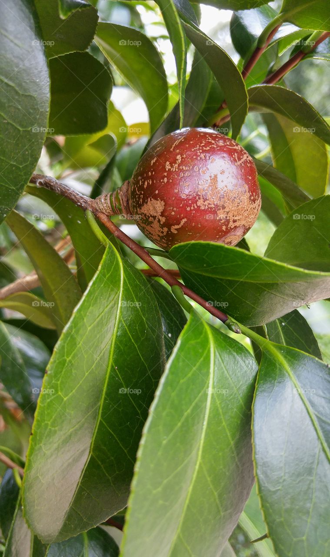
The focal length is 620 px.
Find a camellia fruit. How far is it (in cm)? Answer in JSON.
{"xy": [190, 190], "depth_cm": 18.7}
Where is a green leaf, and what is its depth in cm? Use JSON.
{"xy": [95, 405], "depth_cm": 17.6}
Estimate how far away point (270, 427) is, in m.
0.170
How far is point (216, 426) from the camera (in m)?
0.167
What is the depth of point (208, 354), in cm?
17.4
